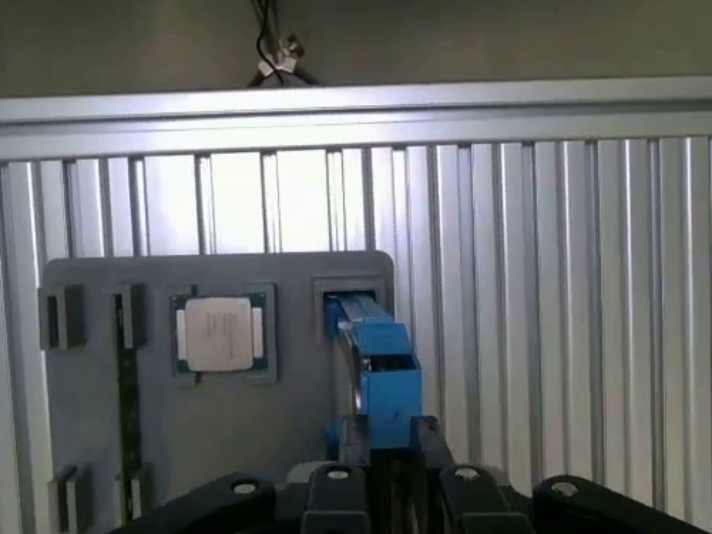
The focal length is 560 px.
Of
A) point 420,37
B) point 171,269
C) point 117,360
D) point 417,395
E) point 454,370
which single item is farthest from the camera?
point 420,37

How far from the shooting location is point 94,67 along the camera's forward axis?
112.5 centimetres

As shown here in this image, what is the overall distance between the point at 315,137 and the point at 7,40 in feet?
3.61

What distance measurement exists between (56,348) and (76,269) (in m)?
0.05

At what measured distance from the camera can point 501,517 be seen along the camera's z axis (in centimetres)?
9.4

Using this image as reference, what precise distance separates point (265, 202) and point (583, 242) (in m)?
0.20

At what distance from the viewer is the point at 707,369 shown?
35.9 centimetres

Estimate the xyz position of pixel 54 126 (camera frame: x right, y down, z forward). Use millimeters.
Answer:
(-179, -84, 327)

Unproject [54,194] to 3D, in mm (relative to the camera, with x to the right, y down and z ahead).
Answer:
(-179, -43, 327)

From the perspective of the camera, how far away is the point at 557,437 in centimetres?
35.5

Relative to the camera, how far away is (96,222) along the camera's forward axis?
330 mm

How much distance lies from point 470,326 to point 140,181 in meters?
0.22

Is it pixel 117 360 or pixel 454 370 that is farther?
pixel 454 370

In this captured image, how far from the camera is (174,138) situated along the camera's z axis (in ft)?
1.08

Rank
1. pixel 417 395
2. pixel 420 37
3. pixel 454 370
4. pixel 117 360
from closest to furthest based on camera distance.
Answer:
1. pixel 417 395
2. pixel 117 360
3. pixel 454 370
4. pixel 420 37

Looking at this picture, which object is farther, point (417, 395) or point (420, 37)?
point (420, 37)

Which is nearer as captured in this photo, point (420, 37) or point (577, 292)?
point (577, 292)

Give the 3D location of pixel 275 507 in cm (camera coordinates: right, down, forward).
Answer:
(-1.5, 4.6, 10.7)

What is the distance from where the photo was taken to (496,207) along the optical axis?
346 millimetres

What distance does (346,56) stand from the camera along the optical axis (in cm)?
114.5

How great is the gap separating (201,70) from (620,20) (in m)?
0.89

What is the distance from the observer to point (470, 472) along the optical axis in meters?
0.12

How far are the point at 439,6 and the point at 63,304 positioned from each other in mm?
1072
